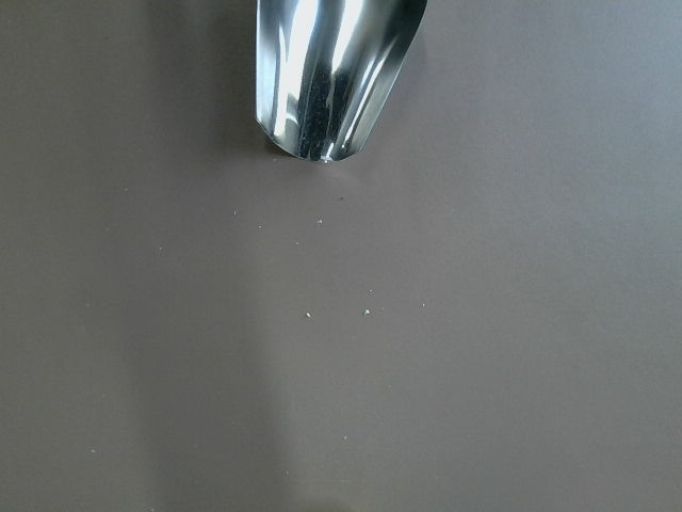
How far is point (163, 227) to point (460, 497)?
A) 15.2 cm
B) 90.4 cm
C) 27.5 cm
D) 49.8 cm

C

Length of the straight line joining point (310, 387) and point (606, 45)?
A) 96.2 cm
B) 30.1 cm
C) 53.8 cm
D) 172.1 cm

B

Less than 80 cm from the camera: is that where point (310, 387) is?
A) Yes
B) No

A

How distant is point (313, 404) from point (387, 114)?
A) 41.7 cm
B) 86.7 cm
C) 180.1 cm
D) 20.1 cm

D

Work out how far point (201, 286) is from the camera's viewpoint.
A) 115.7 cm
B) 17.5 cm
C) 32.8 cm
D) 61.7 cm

C

